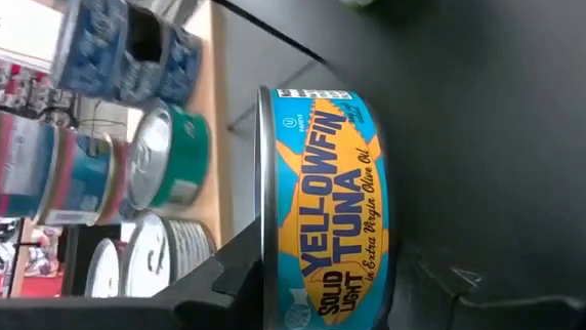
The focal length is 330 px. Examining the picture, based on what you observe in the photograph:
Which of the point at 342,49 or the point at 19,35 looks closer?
the point at 342,49

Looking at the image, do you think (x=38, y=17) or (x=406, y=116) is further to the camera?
(x=38, y=17)

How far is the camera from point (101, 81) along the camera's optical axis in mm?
249

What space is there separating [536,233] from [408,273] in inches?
7.69

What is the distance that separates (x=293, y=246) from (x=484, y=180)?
221 millimetres

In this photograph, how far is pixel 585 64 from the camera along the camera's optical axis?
214mm

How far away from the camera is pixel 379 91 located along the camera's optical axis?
12.96 inches

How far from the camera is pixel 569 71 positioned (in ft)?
0.72

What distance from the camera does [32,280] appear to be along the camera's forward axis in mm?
2452

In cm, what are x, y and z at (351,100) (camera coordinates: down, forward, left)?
(-1.8, 9.6, -1.7)

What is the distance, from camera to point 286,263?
76 mm

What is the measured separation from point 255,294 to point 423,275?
1.40 inches

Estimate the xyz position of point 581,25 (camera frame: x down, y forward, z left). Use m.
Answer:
(-0.093, 0.220, -0.192)

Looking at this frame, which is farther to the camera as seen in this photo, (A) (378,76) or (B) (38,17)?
(B) (38,17)

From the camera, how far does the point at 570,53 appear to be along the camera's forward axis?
0.22 meters

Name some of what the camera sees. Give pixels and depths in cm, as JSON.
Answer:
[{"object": "tuna can", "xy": [324, 218], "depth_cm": 7.6}]

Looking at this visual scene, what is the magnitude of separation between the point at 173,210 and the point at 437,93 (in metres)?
0.24

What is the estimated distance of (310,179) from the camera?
7.8 cm
